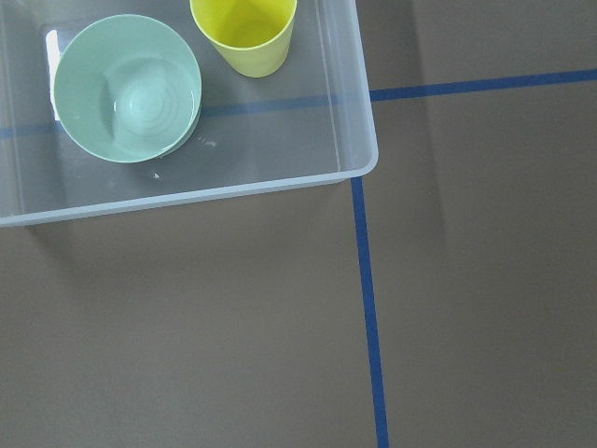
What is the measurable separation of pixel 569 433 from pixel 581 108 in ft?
0.957

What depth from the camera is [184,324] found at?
390mm

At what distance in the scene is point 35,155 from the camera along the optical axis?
0.396 m

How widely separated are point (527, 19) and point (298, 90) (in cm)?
21.9

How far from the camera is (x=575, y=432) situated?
384mm

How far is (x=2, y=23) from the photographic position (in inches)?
15.70

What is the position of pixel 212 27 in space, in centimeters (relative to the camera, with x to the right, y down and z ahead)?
(-7.0, -16.1, 35.2)

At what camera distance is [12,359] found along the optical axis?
15.35 inches

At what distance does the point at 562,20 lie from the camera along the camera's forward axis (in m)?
0.393

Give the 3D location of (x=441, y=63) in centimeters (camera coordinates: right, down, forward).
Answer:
(13.0, -14.8, 39.4)

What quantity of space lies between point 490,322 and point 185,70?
1.162 ft

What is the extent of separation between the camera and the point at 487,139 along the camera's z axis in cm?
39.2

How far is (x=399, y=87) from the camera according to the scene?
39.4cm

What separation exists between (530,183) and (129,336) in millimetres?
386

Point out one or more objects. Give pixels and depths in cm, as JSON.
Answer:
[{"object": "cup", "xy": [244, 33], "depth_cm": 39.5}, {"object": "bowl", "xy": [126, 89], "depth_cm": 39.6}]
